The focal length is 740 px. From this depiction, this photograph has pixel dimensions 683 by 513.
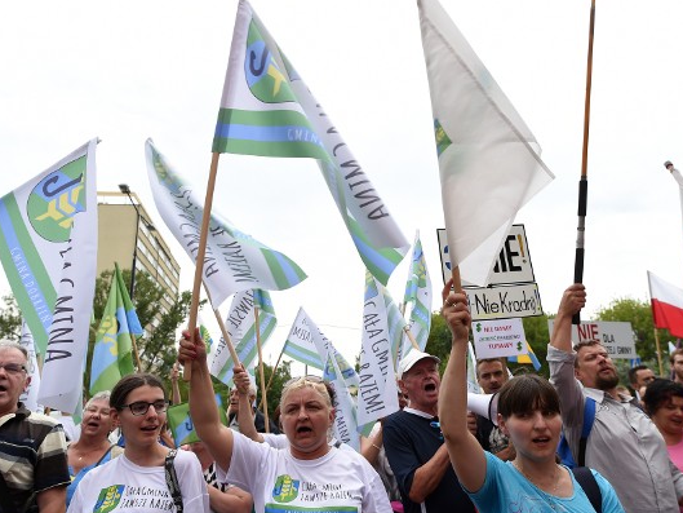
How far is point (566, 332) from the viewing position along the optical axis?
11.8 ft

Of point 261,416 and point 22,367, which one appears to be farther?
point 261,416

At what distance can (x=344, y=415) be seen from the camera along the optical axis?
27.2 ft

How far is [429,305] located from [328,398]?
17.2ft

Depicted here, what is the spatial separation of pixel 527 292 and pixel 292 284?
4571 mm

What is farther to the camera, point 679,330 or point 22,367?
point 679,330

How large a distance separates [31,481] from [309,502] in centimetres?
135

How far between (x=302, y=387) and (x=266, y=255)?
4.58 feet

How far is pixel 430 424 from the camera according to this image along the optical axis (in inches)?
156

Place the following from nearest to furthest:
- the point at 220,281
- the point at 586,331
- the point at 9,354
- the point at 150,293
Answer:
the point at 9,354, the point at 220,281, the point at 586,331, the point at 150,293

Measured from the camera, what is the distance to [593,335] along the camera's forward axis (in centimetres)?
993

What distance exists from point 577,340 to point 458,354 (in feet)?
7.77

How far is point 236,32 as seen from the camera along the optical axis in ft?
13.2

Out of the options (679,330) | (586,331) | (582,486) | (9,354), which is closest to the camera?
(582,486)

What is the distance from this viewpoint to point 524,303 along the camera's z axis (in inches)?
333

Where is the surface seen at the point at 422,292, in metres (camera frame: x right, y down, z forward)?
(0.98, 0.44, 8.82)

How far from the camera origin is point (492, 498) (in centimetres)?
273

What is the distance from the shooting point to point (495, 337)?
29.7ft

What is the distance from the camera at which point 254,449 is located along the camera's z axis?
3463 mm

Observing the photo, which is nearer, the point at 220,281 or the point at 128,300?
the point at 220,281

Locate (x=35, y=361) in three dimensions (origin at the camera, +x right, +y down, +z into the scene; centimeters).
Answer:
(-329, 113, 804)

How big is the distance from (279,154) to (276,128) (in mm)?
144

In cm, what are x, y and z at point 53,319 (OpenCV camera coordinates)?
(-179, 39, 464)
